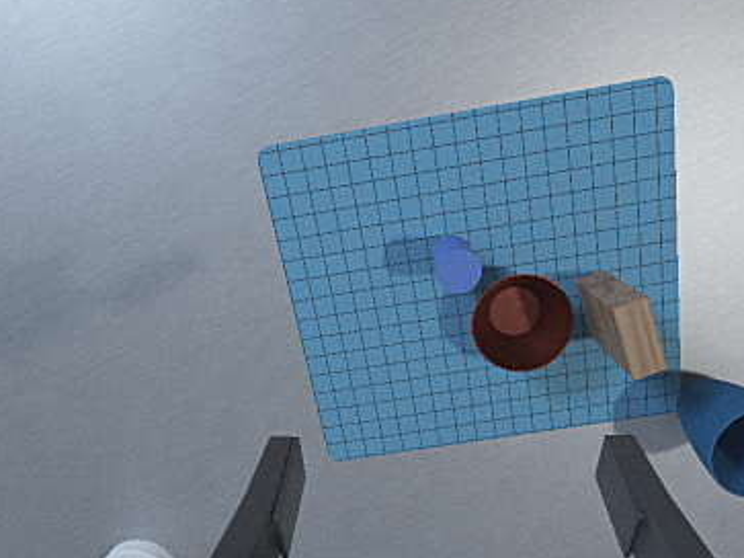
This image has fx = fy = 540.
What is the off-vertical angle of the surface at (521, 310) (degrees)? 90
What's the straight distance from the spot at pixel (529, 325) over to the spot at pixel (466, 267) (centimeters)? 13.7
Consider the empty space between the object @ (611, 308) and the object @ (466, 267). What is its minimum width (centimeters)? 11.0
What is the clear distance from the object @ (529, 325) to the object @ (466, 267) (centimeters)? 1.9
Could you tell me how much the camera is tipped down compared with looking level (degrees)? 77
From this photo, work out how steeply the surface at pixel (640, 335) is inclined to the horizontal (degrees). 0
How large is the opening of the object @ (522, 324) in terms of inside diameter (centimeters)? 9.6
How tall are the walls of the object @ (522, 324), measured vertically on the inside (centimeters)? 4.7
